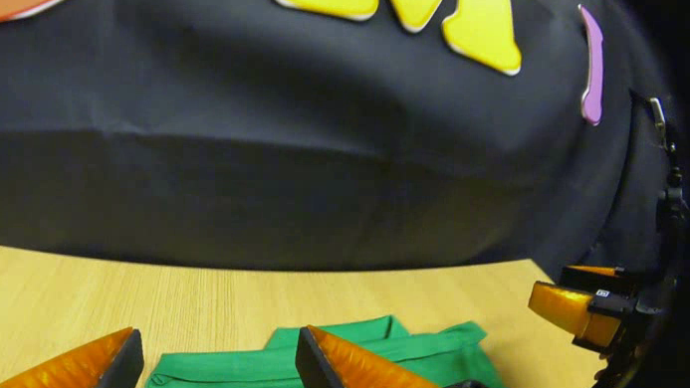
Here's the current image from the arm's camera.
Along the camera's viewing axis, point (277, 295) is 0.34 meters out.
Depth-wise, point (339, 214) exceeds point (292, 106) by 0.08 meters.
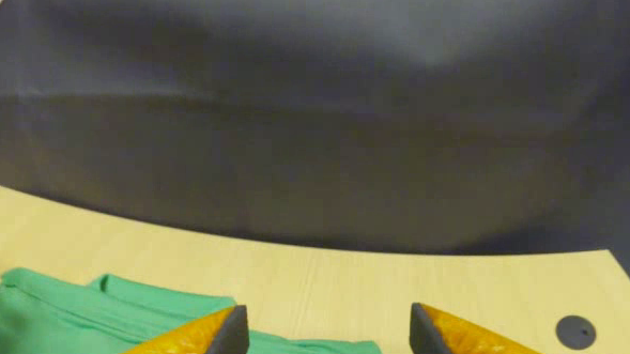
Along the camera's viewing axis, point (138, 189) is 0.38 meters out.
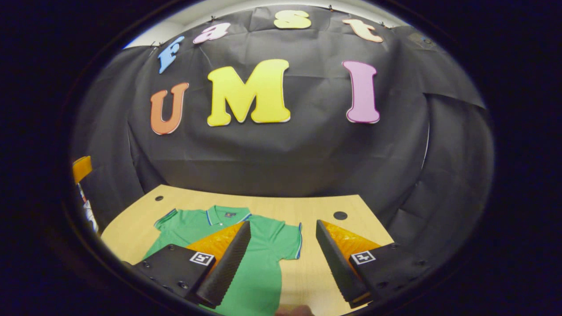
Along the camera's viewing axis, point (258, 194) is 0.62 meters out.
